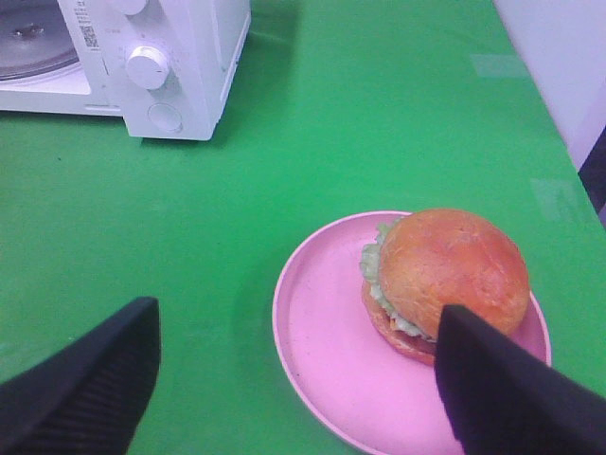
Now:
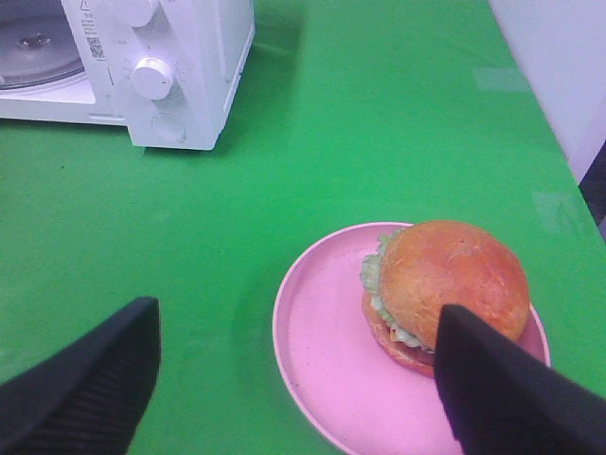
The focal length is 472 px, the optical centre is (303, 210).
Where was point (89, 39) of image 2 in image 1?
[83, 28]
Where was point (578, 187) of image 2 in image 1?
[577, 174]
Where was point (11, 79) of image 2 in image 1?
[5, 70]
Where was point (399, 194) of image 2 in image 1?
[398, 183]
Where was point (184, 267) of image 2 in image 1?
[183, 259]
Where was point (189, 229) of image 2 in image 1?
[188, 221]
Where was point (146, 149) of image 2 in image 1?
[143, 140]
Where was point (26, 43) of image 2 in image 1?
[19, 33]
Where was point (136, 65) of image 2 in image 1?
[131, 54]
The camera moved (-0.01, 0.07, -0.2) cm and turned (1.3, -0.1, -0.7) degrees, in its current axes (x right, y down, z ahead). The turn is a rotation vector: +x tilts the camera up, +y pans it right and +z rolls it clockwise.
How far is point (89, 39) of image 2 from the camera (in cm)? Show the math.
In image 1: (83, 28)
Lens distortion: small
With the camera's turn undone = (83, 28) rotated by (-1.3, 0.1, 0.7) degrees = (88, 38)
Shift in x = 88 - 89 = -1 px, too small to triangulate
Depth by eye ≈ 42.9 cm
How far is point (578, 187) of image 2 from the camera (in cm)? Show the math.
In image 1: (577, 174)
Lens distortion: small
With the camera's turn undone = (577, 174) rotated by (-1.3, 0.1, 0.7) degrees = (578, 188)
Shift in y = 188 - 187 = 1 px, too small to triangulate
Depth by eye ≈ 50.8 cm
